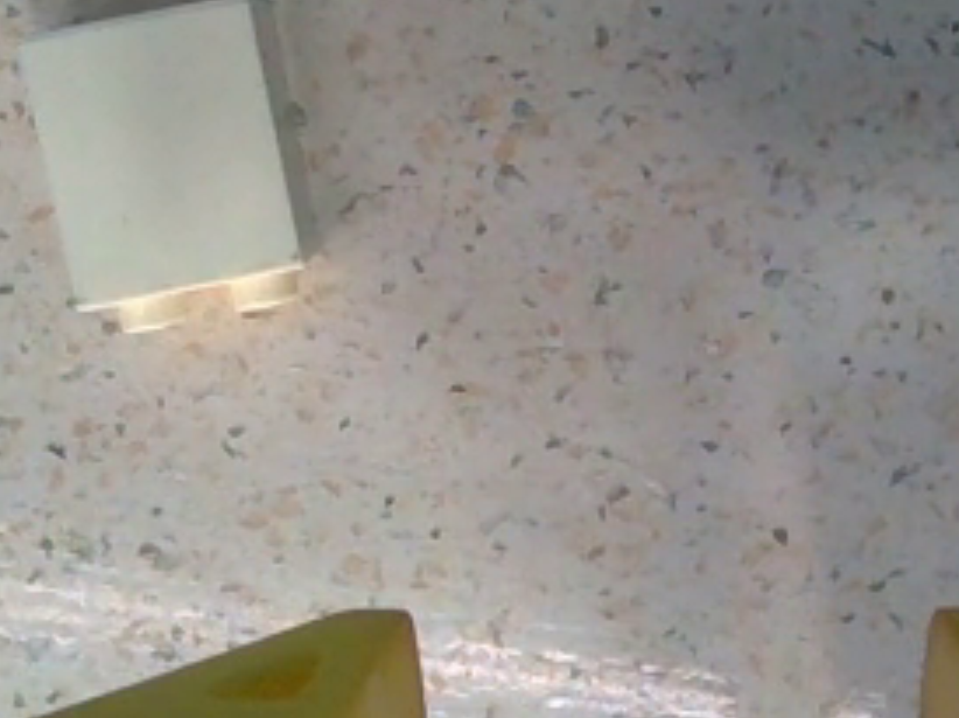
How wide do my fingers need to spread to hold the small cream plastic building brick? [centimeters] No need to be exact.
3 centimetres
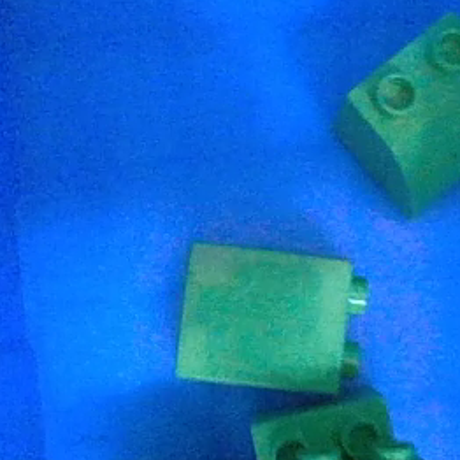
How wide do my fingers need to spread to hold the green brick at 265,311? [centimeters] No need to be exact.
4 centimetres
